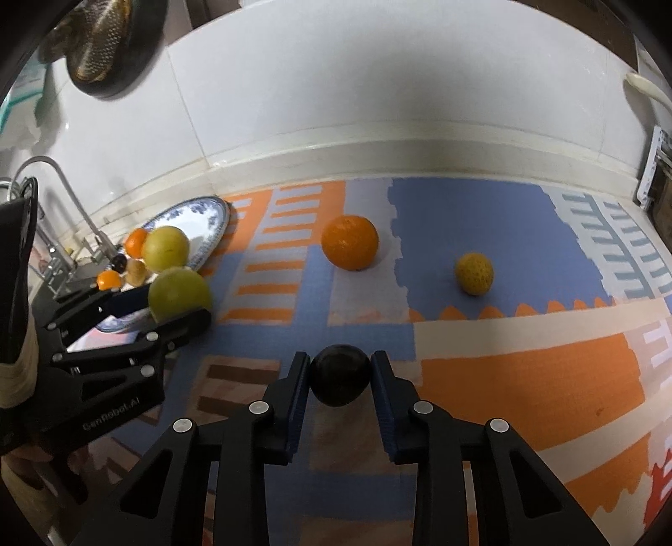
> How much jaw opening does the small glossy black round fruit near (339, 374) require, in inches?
1.1 in.
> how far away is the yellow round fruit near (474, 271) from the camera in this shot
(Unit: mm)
144 mm.
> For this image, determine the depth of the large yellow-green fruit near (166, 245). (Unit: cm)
19.7 cm.
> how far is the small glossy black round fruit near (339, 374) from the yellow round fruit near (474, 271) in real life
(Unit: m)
0.104 m.
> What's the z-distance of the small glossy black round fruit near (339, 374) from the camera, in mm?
101 mm.
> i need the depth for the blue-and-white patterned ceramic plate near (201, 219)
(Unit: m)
0.276 m.
